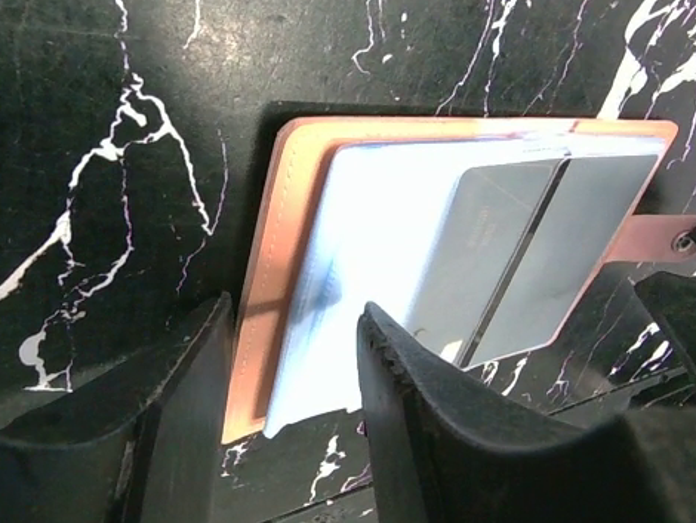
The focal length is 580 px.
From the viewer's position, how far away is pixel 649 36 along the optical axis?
175mm

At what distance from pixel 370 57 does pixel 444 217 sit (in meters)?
0.053

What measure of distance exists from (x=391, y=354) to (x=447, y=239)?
71mm

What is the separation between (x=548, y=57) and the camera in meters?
0.157

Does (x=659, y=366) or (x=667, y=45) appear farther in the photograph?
(x=659, y=366)

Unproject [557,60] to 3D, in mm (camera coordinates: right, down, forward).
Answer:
(57, -55, 159)

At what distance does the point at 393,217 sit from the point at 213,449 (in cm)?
7.1

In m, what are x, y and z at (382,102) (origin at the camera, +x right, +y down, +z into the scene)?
(0.008, -0.037, 0.135)

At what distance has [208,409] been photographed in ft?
0.373

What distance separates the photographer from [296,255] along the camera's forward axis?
14.5 cm

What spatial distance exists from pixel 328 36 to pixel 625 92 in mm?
113

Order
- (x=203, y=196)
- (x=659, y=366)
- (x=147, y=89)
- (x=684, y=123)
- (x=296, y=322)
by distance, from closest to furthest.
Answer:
(x=147, y=89), (x=203, y=196), (x=296, y=322), (x=684, y=123), (x=659, y=366)

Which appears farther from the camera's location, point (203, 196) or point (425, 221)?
point (425, 221)

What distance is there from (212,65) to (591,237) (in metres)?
0.159

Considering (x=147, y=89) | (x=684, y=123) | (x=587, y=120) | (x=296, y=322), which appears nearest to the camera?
(x=147, y=89)

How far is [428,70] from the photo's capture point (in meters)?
0.137

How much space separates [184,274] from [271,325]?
0.032 metres

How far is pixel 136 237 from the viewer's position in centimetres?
12.1

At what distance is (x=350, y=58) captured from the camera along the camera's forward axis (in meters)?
0.123

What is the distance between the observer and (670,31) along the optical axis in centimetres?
17.9

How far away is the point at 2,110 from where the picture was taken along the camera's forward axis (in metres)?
0.092

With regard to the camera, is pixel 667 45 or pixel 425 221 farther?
pixel 667 45

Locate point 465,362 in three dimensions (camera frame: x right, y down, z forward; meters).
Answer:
(0.044, 0.037, 0.223)
